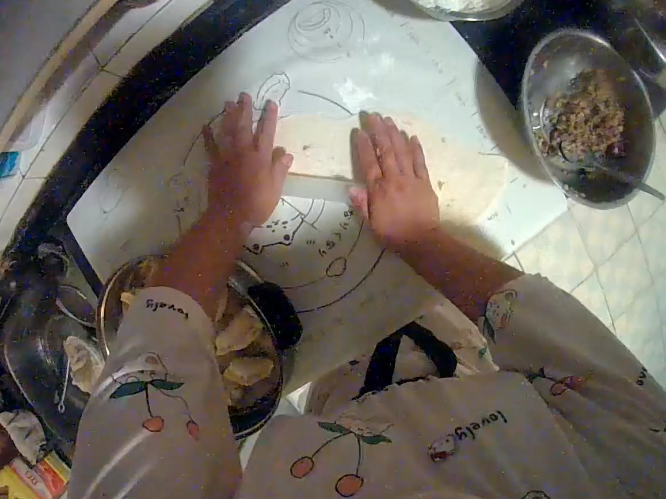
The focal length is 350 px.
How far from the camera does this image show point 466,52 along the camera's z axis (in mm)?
391

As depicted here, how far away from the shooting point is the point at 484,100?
40.1 cm

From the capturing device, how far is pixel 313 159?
0.430 metres

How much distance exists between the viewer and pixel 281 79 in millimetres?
416

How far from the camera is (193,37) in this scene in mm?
367

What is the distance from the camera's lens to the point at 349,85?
411mm

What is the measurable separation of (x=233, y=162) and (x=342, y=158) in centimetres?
13.5

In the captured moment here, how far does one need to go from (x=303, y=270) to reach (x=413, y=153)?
0.203m

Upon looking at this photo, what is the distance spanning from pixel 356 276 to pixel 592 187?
0.367 m

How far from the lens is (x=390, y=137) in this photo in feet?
1.260

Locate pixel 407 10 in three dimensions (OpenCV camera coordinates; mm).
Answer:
(101, -320, 387)

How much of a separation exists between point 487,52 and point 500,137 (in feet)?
0.402

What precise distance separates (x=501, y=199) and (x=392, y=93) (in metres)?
0.197

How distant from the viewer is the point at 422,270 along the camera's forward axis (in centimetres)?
39.9

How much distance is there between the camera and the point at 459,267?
37.5cm

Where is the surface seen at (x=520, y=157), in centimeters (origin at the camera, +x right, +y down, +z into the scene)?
(24.8, -12.2, 41.0)

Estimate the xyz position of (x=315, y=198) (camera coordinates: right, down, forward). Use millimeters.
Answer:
(-21, -64, 444)
